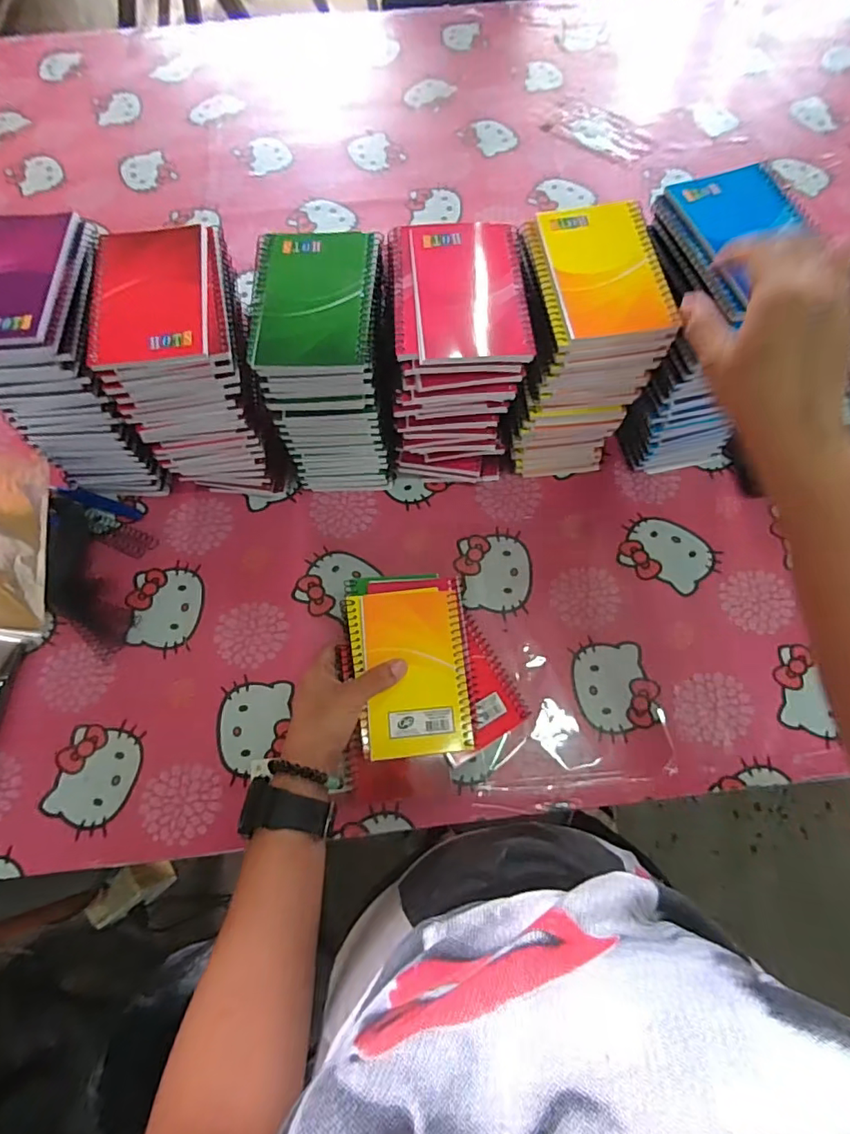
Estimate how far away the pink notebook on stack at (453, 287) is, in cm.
39.8
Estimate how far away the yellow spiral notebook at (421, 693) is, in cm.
43.0
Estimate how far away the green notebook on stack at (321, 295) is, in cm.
39.8
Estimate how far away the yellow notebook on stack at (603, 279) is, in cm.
40.3
